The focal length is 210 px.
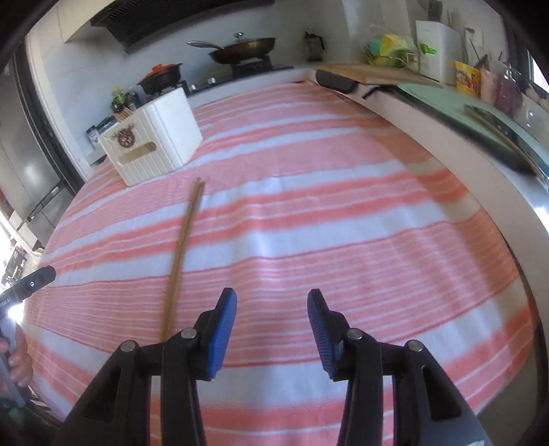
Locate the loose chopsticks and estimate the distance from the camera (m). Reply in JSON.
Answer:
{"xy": [181, 247], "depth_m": 0.196}

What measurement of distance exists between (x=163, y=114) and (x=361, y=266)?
0.328 meters

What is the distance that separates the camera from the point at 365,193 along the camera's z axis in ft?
0.622

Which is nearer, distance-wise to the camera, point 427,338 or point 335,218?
point 427,338

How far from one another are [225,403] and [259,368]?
0.033 m

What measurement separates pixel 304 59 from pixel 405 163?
118.2cm

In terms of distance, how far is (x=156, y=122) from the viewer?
9.77 inches

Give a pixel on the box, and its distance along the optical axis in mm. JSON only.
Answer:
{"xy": [154, 137], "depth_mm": 264}

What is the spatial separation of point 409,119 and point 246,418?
14.29 inches

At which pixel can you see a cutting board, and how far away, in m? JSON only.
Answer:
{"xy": [377, 73], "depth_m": 0.302}

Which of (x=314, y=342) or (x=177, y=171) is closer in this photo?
(x=314, y=342)

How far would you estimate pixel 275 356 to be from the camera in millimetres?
116

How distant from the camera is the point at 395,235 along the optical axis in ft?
0.500

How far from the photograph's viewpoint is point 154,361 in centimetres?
6.2

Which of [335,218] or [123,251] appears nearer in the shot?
[335,218]

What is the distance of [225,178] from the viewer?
10.19 inches

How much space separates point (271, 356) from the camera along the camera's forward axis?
0.382 ft

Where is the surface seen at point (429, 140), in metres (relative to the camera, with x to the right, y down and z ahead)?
(0.202, -0.122, 0.190)

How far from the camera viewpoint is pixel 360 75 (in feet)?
0.958

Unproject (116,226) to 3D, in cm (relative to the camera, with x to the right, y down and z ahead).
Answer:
(-23.5, -1.7, 25.8)
